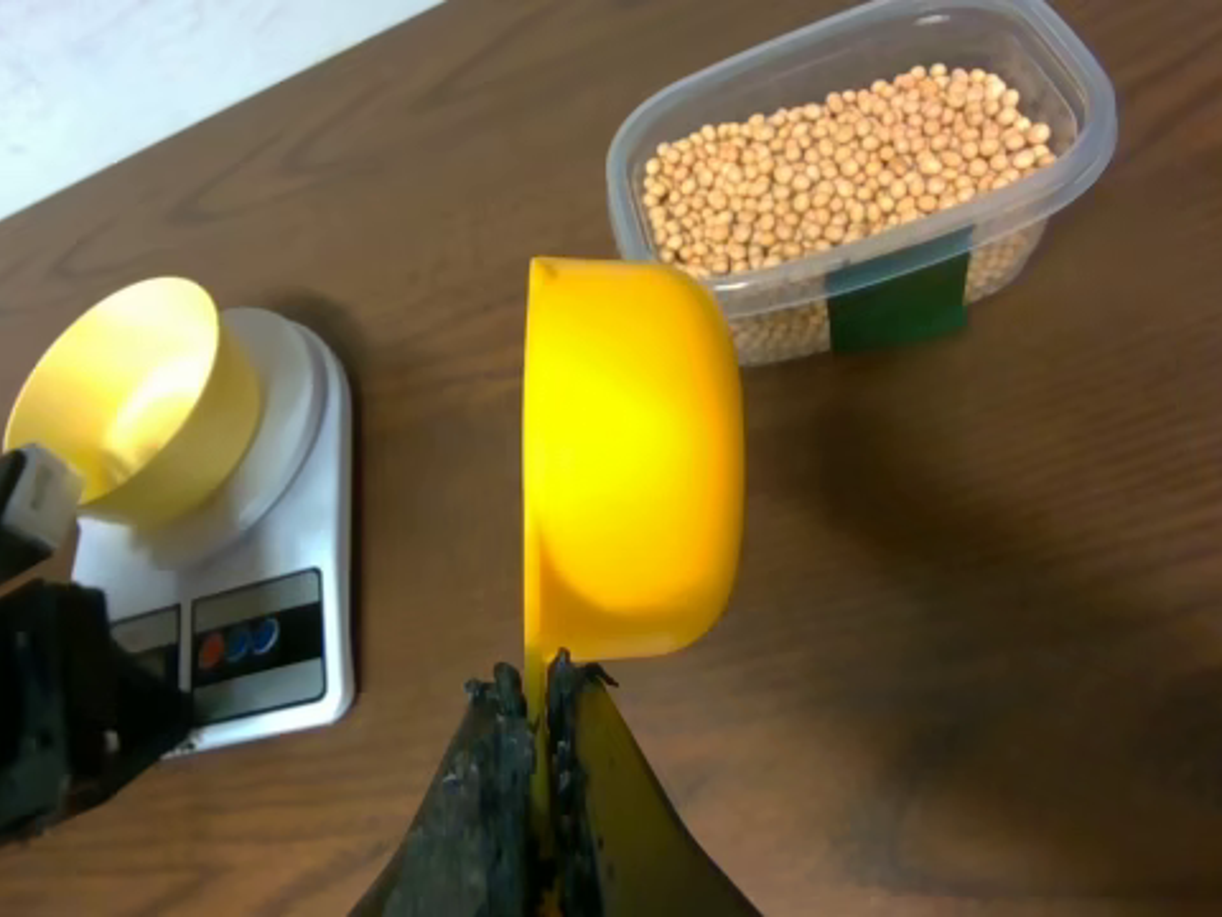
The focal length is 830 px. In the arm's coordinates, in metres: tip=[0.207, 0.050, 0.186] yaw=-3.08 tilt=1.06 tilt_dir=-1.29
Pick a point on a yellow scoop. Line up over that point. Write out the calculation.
Yellow scoop: at (635, 421)
Spot straight below the gripper: (754, 912)
Offset right in the picture: about 0.019 m, after correcting for the viewing angle (in raw pixels, the point is left of the landing spot)
Offset up in the picture: about 0.037 m
Picture right, in the arm's axes = (cos(yaw), sin(yaw)) = (cos(-3.08), sin(-3.08)) = (-0.998, -0.062)
Picture up, in the arm's axes = (-sin(yaw), cos(yaw)) = (0.062, -0.998)
Move = offset right * picture right + offset up * picture up = 0.019 * (-0.998, -0.062) + 0.037 * (0.062, -0.998) = (-0.017, -0.038) m
Goal = tip + move = (0.207, 0.050) + (-0.017, -0.038) = (0.190, 0.012) m
Distance to move = sqrt((-0.017)^2 + (-0.038)^2) = 0.042 m
Already lined up (within 0.02 m)? 0.042 >= 0.02, so no
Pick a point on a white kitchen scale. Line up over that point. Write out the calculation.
White kitchen scale: at (222, 582)
Spot straight below the gripper: (754, 912)
Offset right in the picture: about -0.207 m
Offset up in the picture: about 0.131 m
Picture right, in the arm's axes = (cos(yaw), sin(yaw)) = (cos(-3.08), sin(-3.08)) = (-0.998, -0.062)
Picture up, in the arm's axes = (-sin(yaw), cos(yaw)) = (0.062, -0.998)
Move = offset right * picture right + offset up * picture up = -0.207 * (-0.998, -0.062) + 0.131 * (0.062, -0.998) = (0.215, -0.118) m
Goal = tip + move = (0.207, 0.050) + (0.215, -0.118) = (0.422, -0.068) m
Distance to move = sqrt(0.215^2 + (-0.118)^2) = 0.245 m
Already lined up (within 0.02 m)? 0.245 >= 0.02, so no
